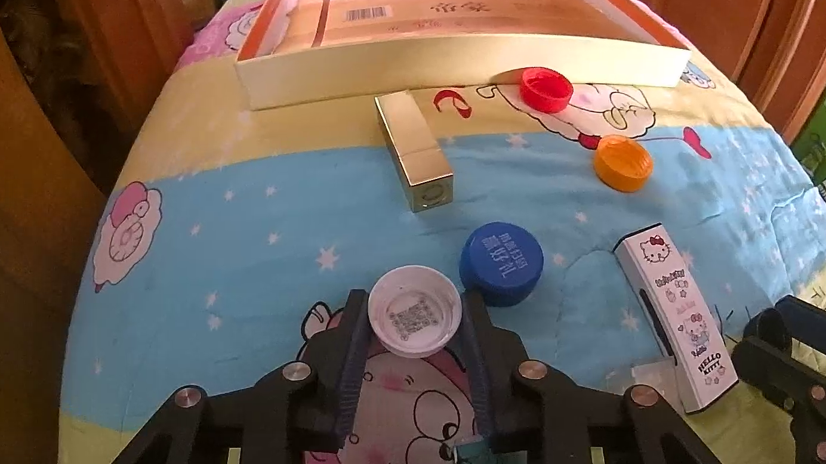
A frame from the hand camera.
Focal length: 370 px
1. A card covers exactly one half of the image, left or right. Which half must it be if the Hello Kitty box located at x=674, y=316 is hidden? Answer in JSON.
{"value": "right"}
2. A caption banner slides in from one edge of the photo. From which edge, bottom or top, must it come to cover the orange cap located at x=622, y=163 before the blue cap located at x=501, y=254? Answer in JSON.
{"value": "top"}
3. If a tool must reach the white cap located at x=414, y=318 from the side facing the orange cap located at x=622, y=163, is that left or right, from the camera's view? Answer in JSON.
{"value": "right"}
4. Moving the red cap located at x=545, y=88 the least distance sideways to touch a side border, which border, left or right, would it touch? Answer in JSON.
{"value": "right"}
5. If a horizontal line sweeps down the photo from its top edge, which would it touch first, the blue cap located at x=501, y=254 or the red cap located at x=545, y=88? Answer in JSON.
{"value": "the red cap"}
